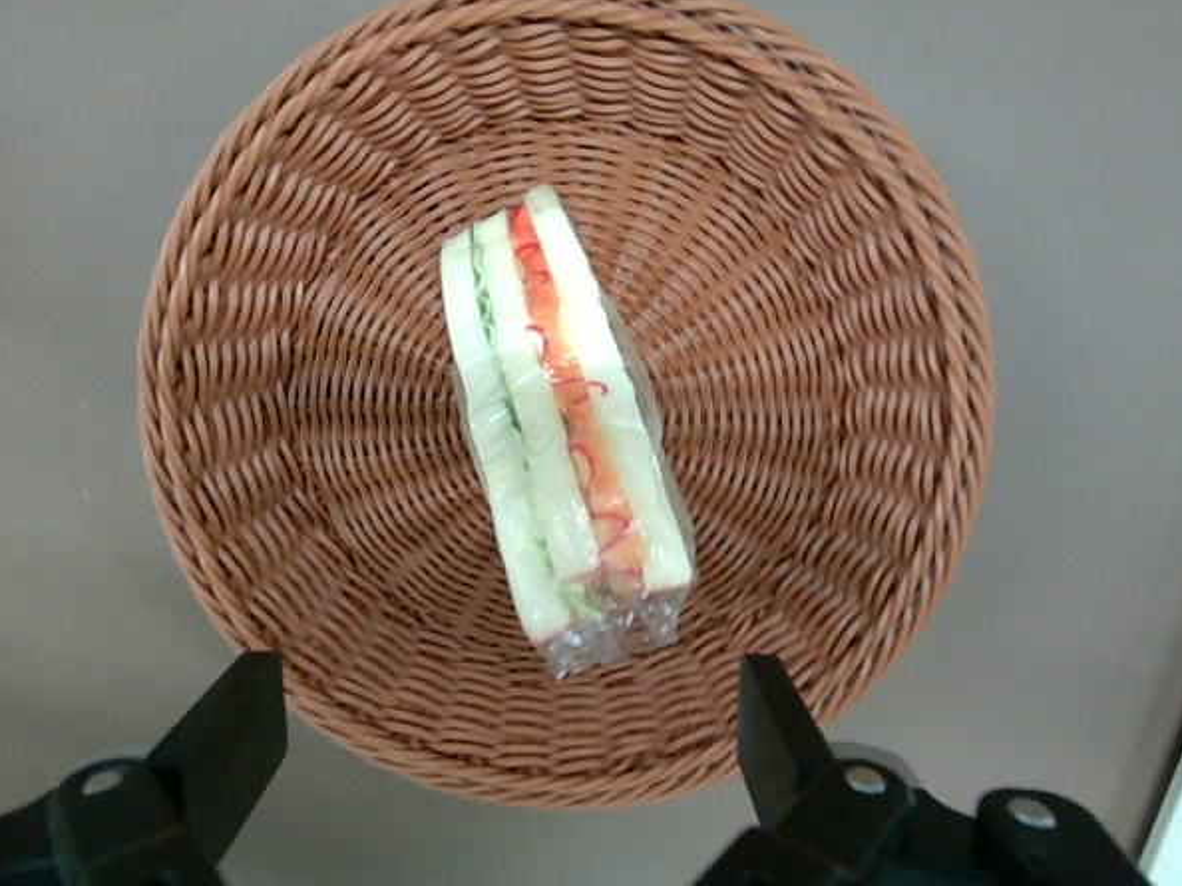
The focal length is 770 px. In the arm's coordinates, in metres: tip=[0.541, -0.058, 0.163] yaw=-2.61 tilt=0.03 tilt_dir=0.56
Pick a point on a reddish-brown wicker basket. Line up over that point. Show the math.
Reddish-brown wicker basket: at (775, 239)
Spot straight below the gripper: (529, 602)
Error right in the picture ≈ 0.085 m
Error up in the picture ≈ 0.096 m
Picture right, in the arm's axes = (cos(yaw), sin(yaw)) = (cos(-2.61), sin(-2.61)) = (-0.862, -0.507)
Picture up, in the arm's axes = (-sin(yaw), cos(yaw)) = (0.507, -0.862)
Move = error right × picture right + error up × picture up = 0.085 × (-0.862, -0.507) + 0.096 × (0.507, -0.862) = (-0.025, -0.126) m
Target = tip + move = (0.541, -0.058) + (-0.025, -0.126) = (0.516, -0.184) m
Length of the move = √((-0.025)² + (-0.126)²) = 0.128 m
Lined up to begin with (within 0.02 m)? 0.128 ≥ 0.02, so no
